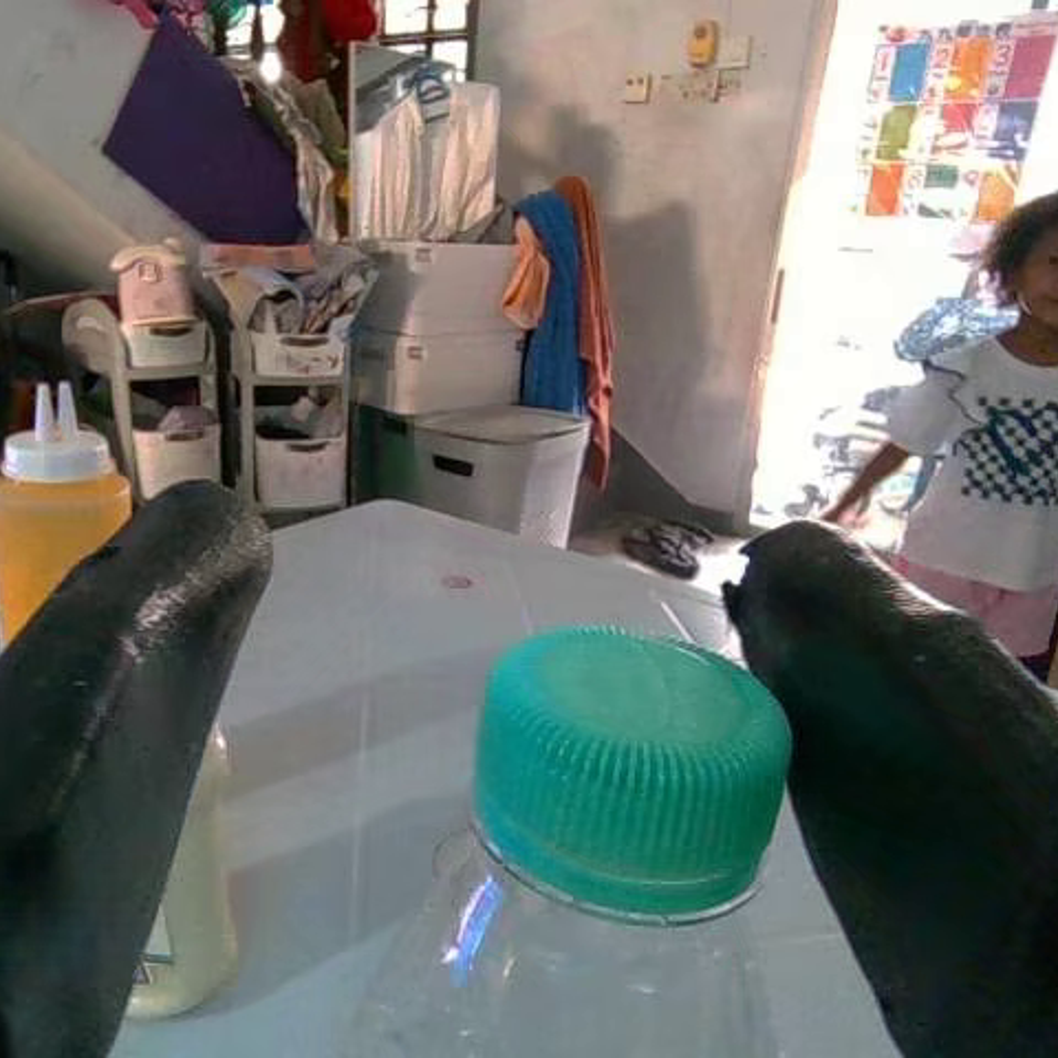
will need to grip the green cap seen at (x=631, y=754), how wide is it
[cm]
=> 2.7 cm
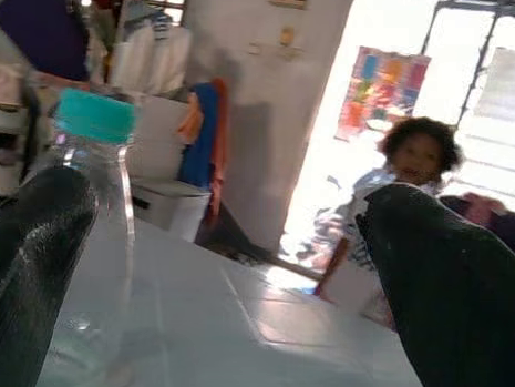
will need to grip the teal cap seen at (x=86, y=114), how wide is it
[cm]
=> 1.5 cm
